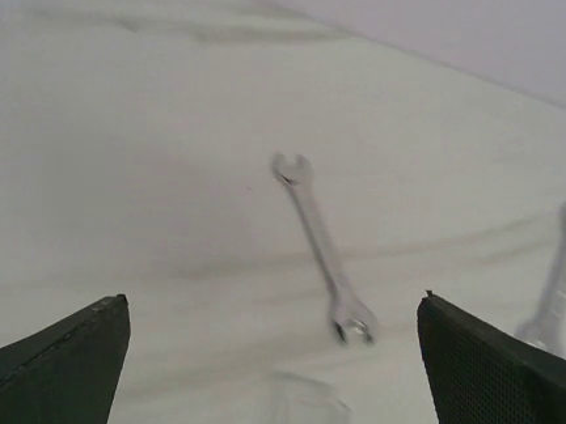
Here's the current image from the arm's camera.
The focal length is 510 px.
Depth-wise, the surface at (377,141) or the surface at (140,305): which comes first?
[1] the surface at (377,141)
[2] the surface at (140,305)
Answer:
2
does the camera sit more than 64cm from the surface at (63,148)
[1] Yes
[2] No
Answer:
2
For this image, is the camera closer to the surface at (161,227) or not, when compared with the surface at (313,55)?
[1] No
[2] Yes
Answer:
2
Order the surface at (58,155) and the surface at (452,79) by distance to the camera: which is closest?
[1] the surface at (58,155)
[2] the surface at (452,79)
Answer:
1
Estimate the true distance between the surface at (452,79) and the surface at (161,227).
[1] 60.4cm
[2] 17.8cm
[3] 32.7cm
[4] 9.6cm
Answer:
3
